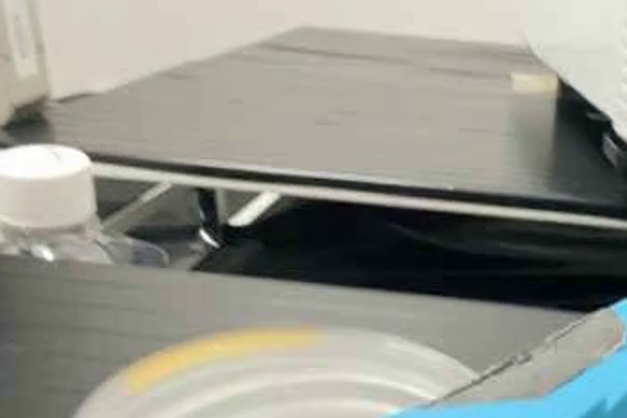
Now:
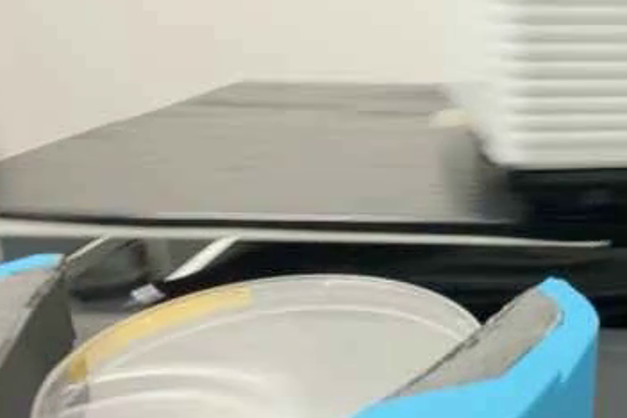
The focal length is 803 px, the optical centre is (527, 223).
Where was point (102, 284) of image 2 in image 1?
[173, 225]
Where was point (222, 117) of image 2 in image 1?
[295, 64]
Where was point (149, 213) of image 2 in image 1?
[252, 166]
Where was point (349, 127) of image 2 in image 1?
[425, 85]
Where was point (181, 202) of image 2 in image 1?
[281, 157]
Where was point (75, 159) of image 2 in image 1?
[160, 101]
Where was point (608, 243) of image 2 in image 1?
out of view
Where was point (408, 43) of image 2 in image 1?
out of view
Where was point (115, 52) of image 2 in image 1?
out of view
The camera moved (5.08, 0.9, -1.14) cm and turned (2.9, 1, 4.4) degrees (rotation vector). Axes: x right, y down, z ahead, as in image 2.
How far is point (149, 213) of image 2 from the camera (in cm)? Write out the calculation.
Match in image 1: (252, 166)
Lens distortion: small
With the camera's turn undone = (252, 166) rotated by (-2.9, -1, -4.4) degrees = (235, 228)
Shift in x = 235 - 149 = 86 px
Pixels from centre = 235 - 527 = -292 px
Depth = (focal length · move right - pixels from centre · move ahead) / shift = (803 · 5.08 - (-292) · (-1.14)) / 86 = (4079.24 - 332.88) / 86 = 3746.36 / 86 = 43.6 cm
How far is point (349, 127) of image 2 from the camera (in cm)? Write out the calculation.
Match in image 1: (425, 85)
Lens distortion: small
With the camera's turn undone = (425, 85) rotated by (-2.9, -1, -4.4) degrees = (403, 135)
Shift in x = 403 - 349 = 54 px
Pixels from centre = 403 - 527 = -124 px
Depth = (focal length · move right - pixels from centre · move ahead) / shift = (803 · 5.08 - (-124) · (-1.14)) / 54 = (4079.24 - 141.36) / 54 = 3937.88 / 54 = 72.9 cm
